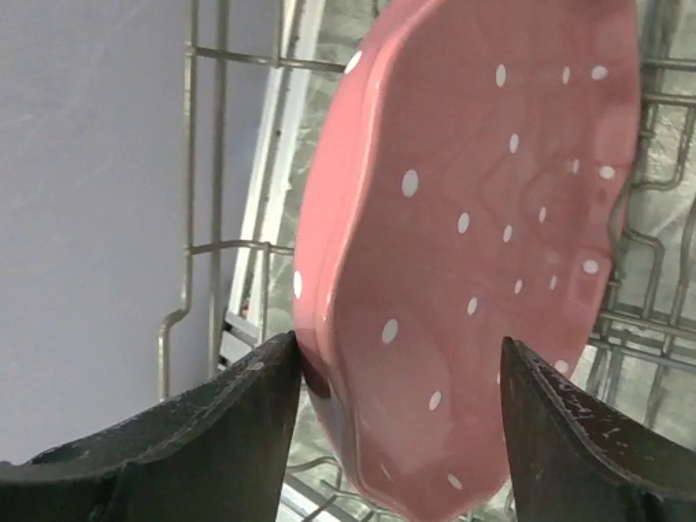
**In the left-right direction, how far is the pink plate at x=467, y=221 from the fingers? (Unit: centimetres) Count right as positive.**
1.9

**Along the approach direction, how far must the gripper still advance to reach the pink plate at x=467, y=221? (Unit: centimetres)**
4.7

